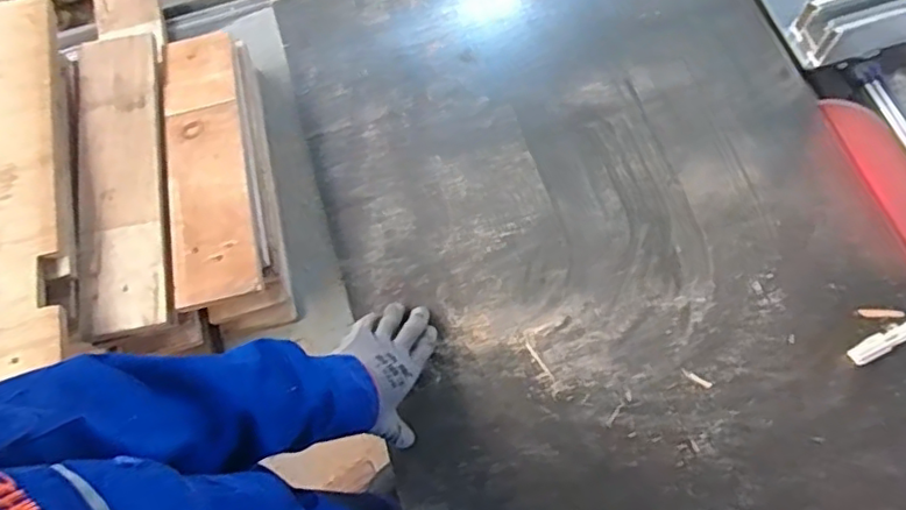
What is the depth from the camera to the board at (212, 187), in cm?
75.5
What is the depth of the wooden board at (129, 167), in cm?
74.2
